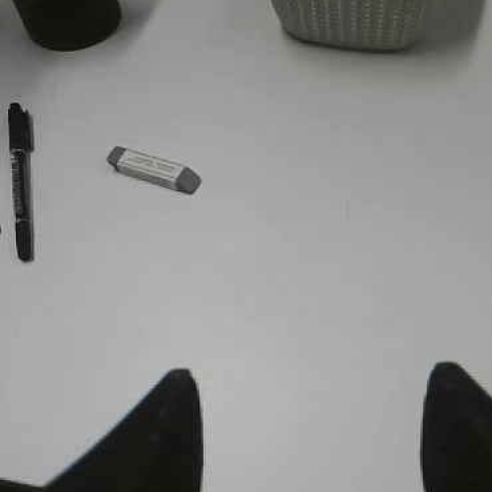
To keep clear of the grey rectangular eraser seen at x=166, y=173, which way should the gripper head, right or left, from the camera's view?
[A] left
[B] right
B
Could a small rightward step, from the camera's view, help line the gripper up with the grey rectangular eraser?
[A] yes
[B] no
B
